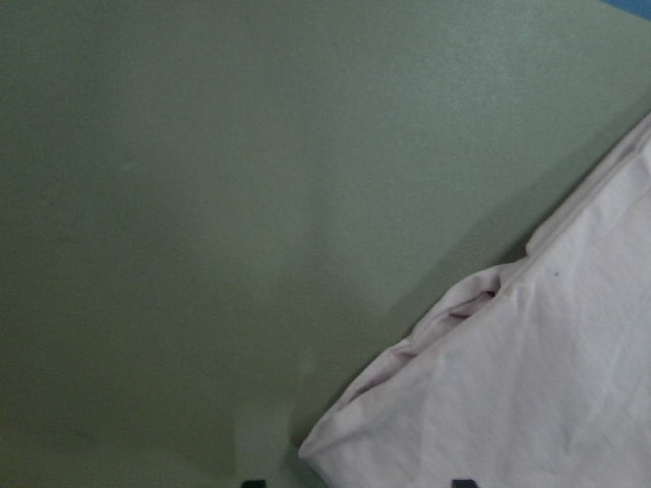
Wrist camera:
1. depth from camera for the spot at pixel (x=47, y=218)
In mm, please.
Approximately 163 millimeters
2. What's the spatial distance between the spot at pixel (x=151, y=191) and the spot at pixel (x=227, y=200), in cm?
Approximately 3 centimeters
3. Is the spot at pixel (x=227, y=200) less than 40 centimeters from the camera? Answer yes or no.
Yes
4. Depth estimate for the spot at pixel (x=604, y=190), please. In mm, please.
Approximately 182 millimeters
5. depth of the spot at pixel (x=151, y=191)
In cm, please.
Approximately 17 centimeters
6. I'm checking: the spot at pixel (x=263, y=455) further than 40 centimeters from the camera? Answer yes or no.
No
